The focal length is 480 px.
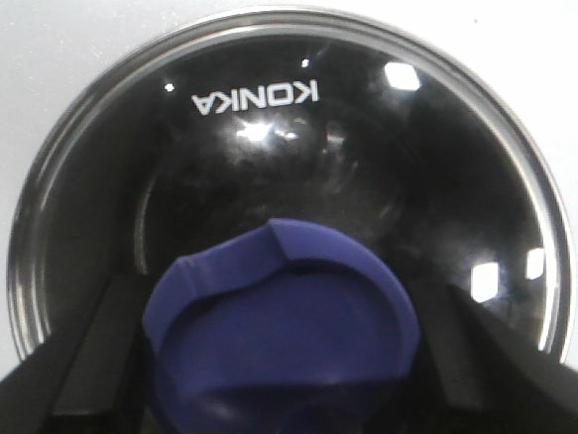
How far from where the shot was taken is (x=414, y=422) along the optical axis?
0.297 feet

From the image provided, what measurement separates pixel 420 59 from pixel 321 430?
0.105 meters

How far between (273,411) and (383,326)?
0.084 feet

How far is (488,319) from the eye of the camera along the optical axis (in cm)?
9.2

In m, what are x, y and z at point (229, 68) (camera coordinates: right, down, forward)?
(-0.018, -0.046, 0.148)

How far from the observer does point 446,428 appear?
0.082 meters

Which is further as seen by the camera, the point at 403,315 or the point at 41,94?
the point at 41,94

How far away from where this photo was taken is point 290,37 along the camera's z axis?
0.144 meters

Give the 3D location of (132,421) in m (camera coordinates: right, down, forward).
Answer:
(-0.027, 0.035, 0.086)

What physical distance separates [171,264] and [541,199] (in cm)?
11.7

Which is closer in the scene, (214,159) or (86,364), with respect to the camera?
(86,364)

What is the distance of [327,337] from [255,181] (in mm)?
72

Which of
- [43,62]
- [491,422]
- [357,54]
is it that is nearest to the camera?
[491,422]

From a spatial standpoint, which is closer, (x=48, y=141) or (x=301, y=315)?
(x=301, y=315)

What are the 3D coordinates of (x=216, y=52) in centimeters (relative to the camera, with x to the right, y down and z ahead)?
(-2.2, -5.0, 14.6)

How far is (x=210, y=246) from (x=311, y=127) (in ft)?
0.165

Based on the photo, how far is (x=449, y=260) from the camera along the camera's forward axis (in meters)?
0.152

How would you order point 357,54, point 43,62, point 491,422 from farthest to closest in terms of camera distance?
point 43,62 → point 357,54 → point 491,422

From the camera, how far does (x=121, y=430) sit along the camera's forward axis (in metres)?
0.079

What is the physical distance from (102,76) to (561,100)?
0.665ft

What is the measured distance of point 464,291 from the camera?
4.03 inches

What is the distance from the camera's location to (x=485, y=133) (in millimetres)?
145

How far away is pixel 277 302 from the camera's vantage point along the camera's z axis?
9.2 cm
